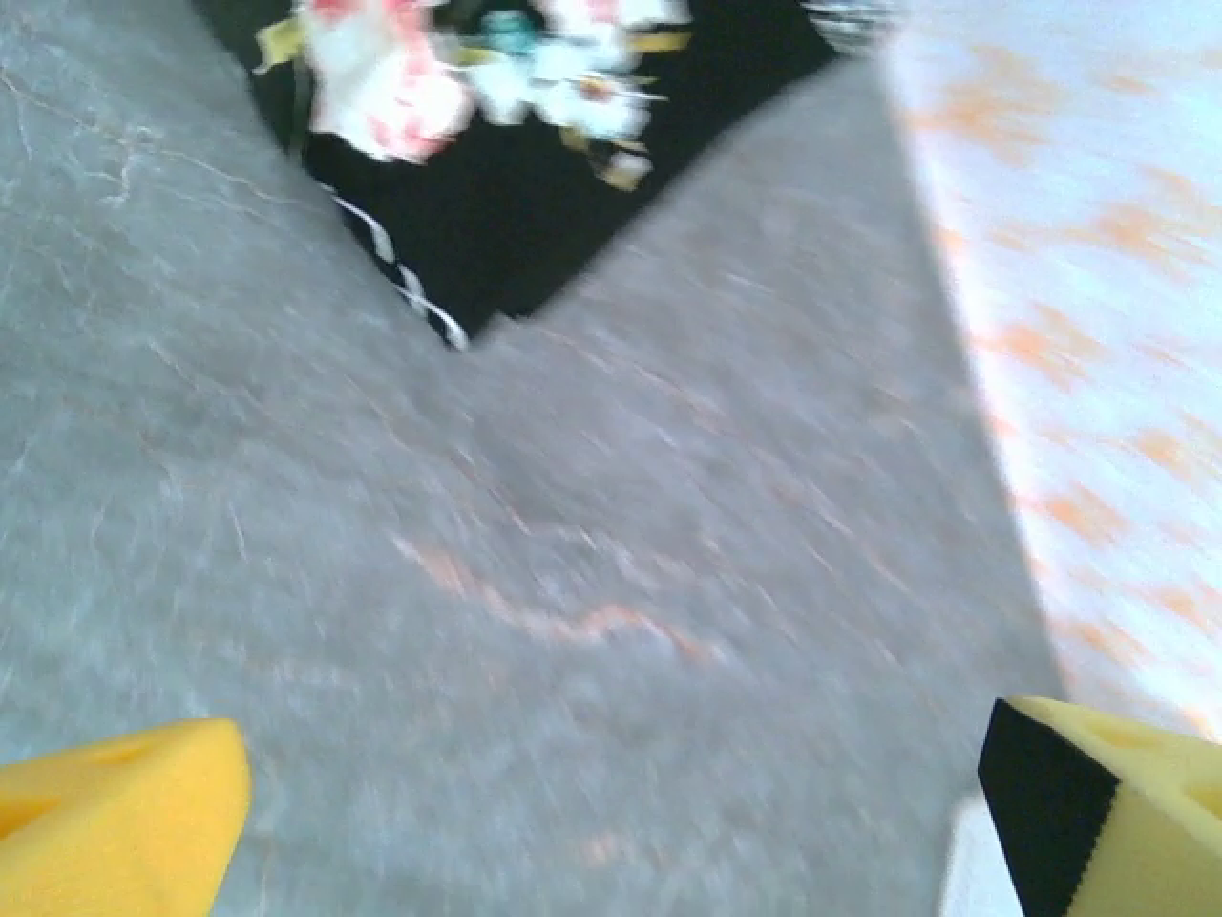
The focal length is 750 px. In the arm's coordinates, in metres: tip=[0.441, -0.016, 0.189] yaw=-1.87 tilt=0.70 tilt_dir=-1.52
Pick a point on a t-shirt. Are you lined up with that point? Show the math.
T-shirt: at (554, 182)
Spot straight below the gripper: (265, 480)
Error right in the picture ~ 0.092 m
Error up in the picture ~ 0.087 m
Picture right, in the arm's axes = (cos(yaw), sin(yaw)) = (cos(-1.87), sin(-1.87)) = (-0.295, -0.956)
Picture up, in the arm's axes = (-sin(yaw), cos(yaw)) = (0.956, -0.295)
Move = error right * picture right + error up * picture up = 0.092 * (-0.295, -0.956) + 0.087 * (0.956, -0.295) = (0.056, -0.114) m
Target = tip + move = (0.441, -0.016) + (0.056, -0.114) = (0.497, -0.130) m
Distance to move = sqrt(0.056**2 + (-0.114)**2) = 0.127 m
Lined up (within 0.02 m)? 0.127 >= 0.02, so no
